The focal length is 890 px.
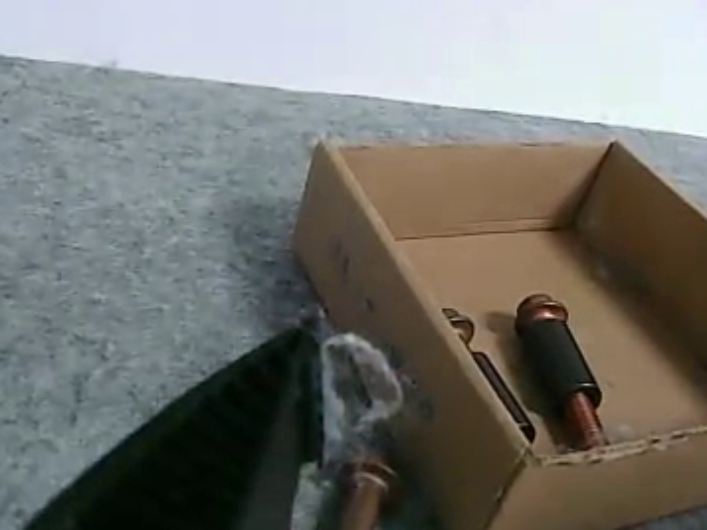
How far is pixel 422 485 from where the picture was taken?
0.28 m

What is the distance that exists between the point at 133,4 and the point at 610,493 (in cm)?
32.6

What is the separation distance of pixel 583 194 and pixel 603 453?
0.19 m

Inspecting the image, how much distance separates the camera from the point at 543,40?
20.04 inches

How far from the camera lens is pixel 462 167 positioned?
37.5 cm

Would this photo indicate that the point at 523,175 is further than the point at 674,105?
No

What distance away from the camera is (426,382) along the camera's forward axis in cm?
27.3

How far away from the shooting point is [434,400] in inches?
10.62

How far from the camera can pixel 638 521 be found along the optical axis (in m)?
0.29

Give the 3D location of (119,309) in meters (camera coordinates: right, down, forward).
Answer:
(-0.082, 0.015, 0.319)

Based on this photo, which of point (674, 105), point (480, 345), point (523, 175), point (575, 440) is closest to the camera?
point (575, 440)

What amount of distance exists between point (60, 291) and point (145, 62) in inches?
7.39

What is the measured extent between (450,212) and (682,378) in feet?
0.38

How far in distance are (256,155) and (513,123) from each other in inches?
6.87

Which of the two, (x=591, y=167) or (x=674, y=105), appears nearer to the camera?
(x=591, y=167)

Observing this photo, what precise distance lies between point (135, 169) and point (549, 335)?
7.56 inches

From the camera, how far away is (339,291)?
327 millimetres

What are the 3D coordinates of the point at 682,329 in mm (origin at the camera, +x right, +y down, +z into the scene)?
(138, 27, 374)

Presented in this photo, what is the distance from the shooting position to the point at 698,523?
11.71 inches

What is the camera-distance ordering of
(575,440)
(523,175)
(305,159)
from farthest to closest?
(305,159) > (523,175) > (575,440)

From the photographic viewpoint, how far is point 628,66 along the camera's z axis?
1.750ft

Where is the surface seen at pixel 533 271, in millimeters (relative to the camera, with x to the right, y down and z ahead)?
(79, 3, 392)

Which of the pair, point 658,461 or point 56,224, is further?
point 56,224
